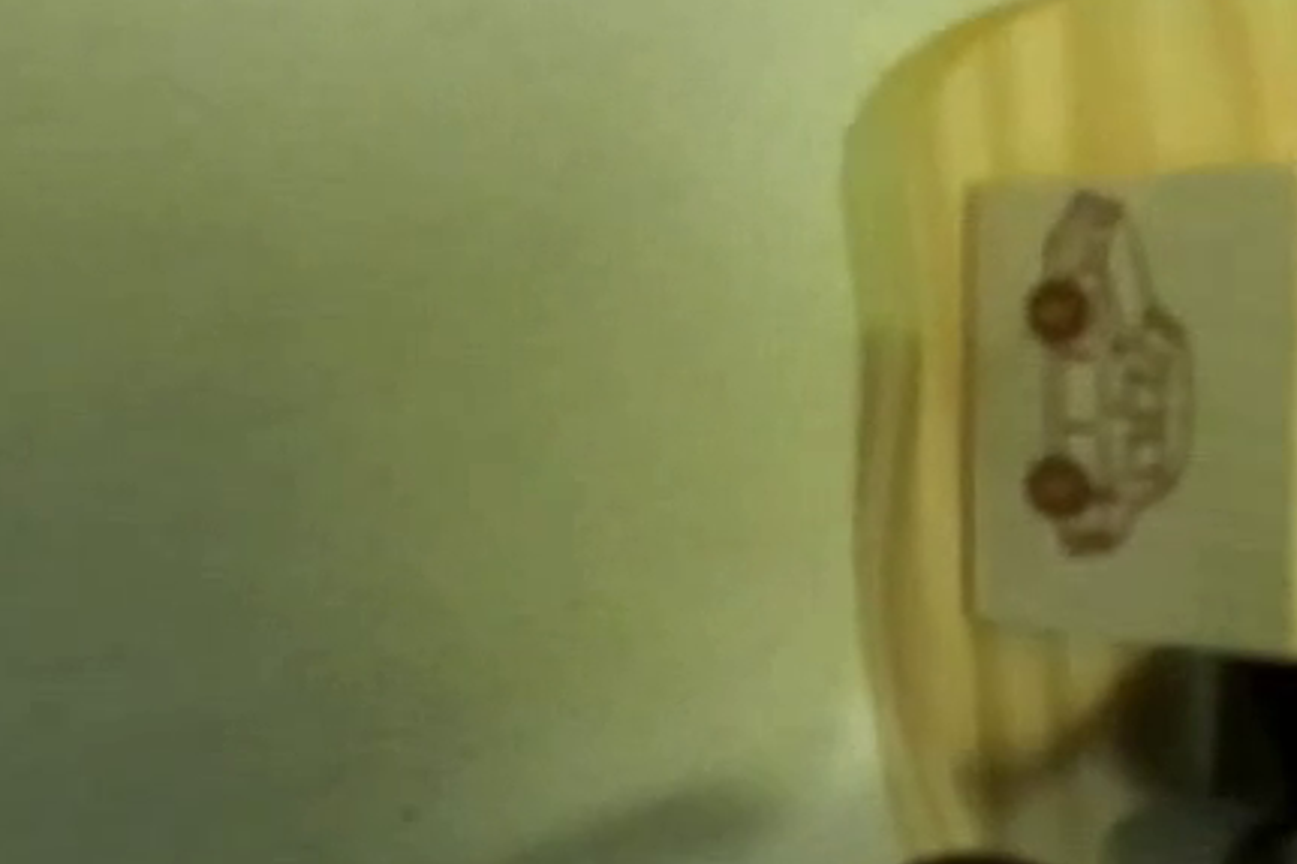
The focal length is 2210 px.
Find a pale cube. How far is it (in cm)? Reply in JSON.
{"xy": [1199, 410], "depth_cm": 14.5}
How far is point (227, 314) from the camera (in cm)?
13.2
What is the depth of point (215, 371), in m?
0.132
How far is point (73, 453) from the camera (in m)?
0.127
